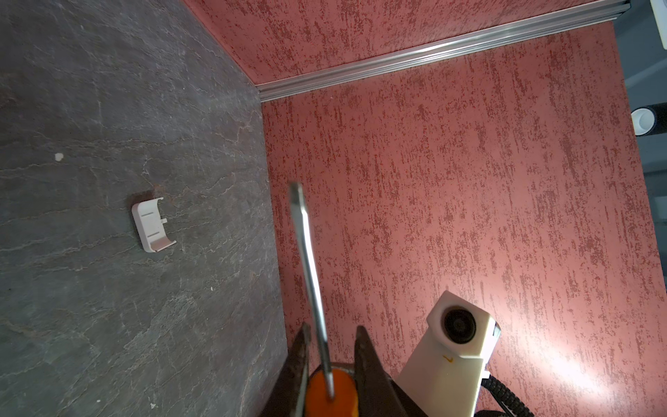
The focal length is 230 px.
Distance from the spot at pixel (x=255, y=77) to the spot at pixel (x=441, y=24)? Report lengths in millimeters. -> ~489 mm
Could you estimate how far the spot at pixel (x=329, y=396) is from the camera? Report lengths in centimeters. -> ~6.4 cm
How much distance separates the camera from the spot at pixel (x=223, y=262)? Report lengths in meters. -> ~0.407 m
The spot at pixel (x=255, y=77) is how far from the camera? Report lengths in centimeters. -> ~65.5 cm
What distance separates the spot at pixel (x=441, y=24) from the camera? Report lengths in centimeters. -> ~56.2 cm
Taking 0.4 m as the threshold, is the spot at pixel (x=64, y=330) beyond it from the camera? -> nope
